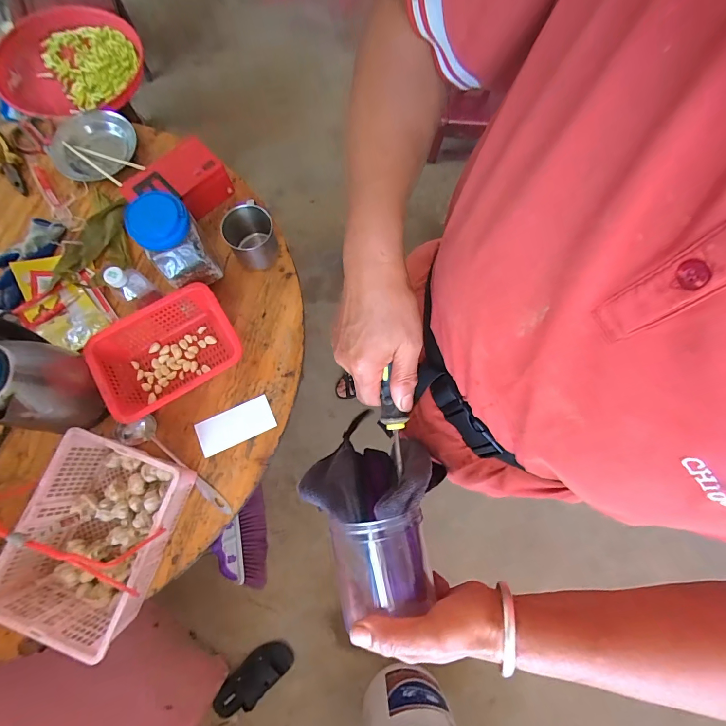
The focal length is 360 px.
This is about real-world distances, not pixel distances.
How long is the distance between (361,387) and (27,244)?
0.861m

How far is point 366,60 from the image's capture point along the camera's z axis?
1.031 ft

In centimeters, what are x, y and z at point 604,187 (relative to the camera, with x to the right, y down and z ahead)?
(11.2, -8.2, 16.7)

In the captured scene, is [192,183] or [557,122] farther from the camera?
[192,183]

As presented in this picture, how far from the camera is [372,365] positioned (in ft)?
0.965

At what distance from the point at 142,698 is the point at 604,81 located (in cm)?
136.2

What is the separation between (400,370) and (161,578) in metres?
0.638

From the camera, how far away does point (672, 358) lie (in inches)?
6.70

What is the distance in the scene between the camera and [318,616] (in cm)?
121.6

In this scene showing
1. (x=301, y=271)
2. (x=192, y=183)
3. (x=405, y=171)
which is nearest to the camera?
(x=405, y=171)

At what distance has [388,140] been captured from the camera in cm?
29.5

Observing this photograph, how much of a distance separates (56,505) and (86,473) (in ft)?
0.205

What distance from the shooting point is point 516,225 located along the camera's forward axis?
0.669 ft

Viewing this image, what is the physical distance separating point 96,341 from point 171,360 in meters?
0.127

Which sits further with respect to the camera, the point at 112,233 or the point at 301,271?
the point at 301,271

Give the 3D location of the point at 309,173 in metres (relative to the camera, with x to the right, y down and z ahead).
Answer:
(-0.217, -0.764, 1.455)

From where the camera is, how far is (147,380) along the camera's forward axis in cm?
71.8

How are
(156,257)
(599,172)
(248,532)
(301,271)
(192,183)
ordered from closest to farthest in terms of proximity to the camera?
(599,172)
(156,257)
(192,183)
(248,532)
(301,271)

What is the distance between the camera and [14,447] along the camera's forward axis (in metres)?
0.697

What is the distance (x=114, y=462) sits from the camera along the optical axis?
0.671 meters

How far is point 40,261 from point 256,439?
22.61 inches

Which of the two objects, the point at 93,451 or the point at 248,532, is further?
the point at 248,532

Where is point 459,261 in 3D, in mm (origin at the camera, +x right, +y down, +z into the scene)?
(67, -71, 253)
